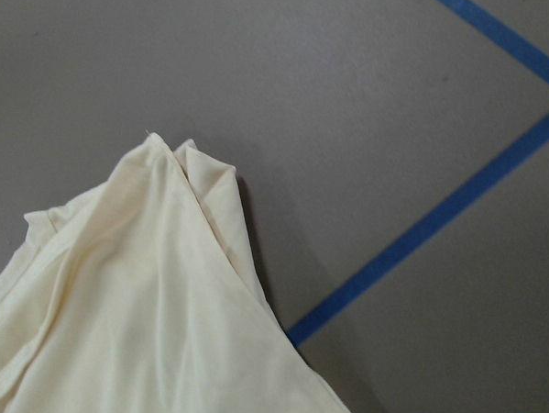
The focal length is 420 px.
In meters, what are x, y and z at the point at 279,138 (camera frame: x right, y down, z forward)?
(0.003, -0.040, 0.250)

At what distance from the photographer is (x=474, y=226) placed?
0.204 m

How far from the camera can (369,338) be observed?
8.40 inches

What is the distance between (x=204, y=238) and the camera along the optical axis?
9.48 inches

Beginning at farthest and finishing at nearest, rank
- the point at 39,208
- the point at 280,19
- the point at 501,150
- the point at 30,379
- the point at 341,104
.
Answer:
the point at 39,208
the point at 30,379
the point at 280,19
the point at 341,104
the point at 501,150

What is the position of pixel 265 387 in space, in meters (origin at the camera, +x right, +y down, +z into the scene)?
(-0.005, 0.093, 0.220)

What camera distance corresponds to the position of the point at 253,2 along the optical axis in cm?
27.3

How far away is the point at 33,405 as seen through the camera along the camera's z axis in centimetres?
27.9

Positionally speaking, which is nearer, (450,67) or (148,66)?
(450,67)

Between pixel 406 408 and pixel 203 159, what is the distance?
0.169m

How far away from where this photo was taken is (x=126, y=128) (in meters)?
0.294

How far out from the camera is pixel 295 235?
0.236m

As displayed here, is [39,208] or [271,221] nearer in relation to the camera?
[271,221]

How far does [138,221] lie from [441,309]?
0.182 metres

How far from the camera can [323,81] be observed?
0.806ft

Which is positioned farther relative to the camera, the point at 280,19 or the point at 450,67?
the point at 280,19

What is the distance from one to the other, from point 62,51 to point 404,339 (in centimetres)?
32.2

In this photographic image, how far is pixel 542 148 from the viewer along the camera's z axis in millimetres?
199

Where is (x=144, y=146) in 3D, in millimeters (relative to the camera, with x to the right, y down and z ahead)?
(-82, -38, 266)

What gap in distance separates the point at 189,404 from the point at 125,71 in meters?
0.226

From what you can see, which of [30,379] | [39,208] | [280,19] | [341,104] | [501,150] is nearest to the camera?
[501,150]

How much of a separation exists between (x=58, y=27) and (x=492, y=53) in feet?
1.050

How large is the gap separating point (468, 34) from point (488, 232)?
0.103m
